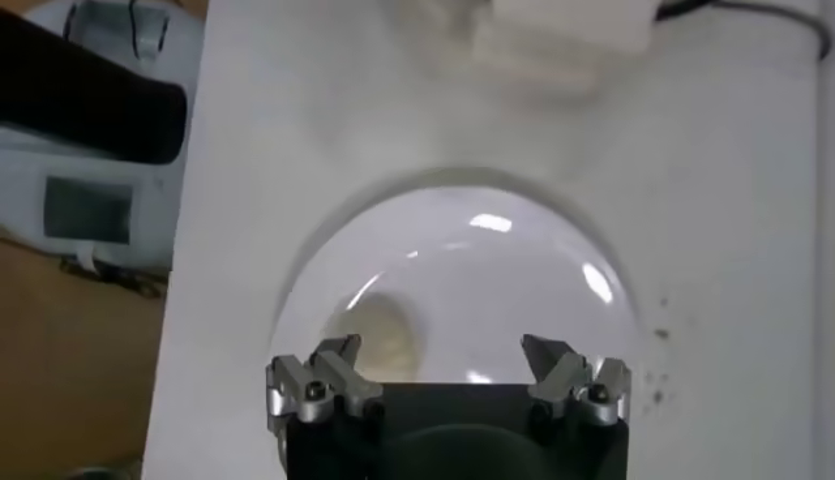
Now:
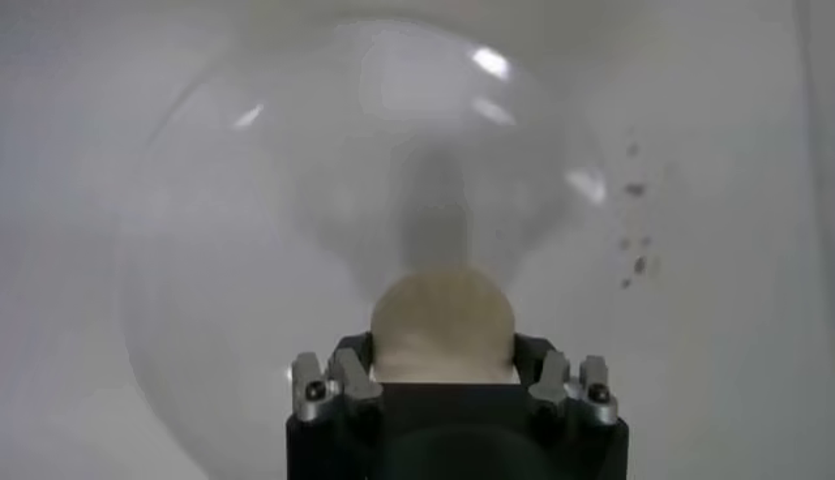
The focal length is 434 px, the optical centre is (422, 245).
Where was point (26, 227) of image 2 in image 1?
[203, 303]
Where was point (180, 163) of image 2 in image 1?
[322, 274]
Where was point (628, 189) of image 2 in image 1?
[656, 333]
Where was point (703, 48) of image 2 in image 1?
[734, 224]
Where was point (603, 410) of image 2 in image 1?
on the gripper
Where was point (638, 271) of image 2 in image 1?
[656, 398]
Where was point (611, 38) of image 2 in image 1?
[660, 208]
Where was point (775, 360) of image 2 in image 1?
out of view
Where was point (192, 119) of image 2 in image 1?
[336, 242]
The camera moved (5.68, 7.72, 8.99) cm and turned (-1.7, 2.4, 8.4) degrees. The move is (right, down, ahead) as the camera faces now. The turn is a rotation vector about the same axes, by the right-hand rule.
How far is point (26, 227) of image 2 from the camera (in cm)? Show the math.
Match in image 1: (203, 303)
Lens distortion: small
Without the rotation = (203, 303) rotated by (1.7, -2.4, -8.4) degrees = (191, 324)
Shift in x = 191 - 26 = 165 px
Pixels from centre = 191 - 422 = -231 px
Depth = (focal length * move right - pixels from centre * move ahead) / shift = (434 * 5.68 - (-231) * 8.99) / 165 = (2465.12 - (-2076.69)) / 165 = 4541.81 / 165 = 27.5 cm
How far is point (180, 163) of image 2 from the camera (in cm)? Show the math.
Match in image 1: (322, 274)
Lens distortion: small
Without the rotation = (322, 274) rotated by (1.7, -2.4, -8.4) degrees = (307, 277)
Shift in x = 307 - 180 = 127 px
Pixels from centre = 307 - 422 = -115 px
Depth = (focal length * move right - pixels from centre * move ahead) / shift = (434 * 5.68 - (-115) * 8.99) / 127 = (2465.12 - (-1033.85)) / 127 = 3498.97 / 127 = 27.6 cm
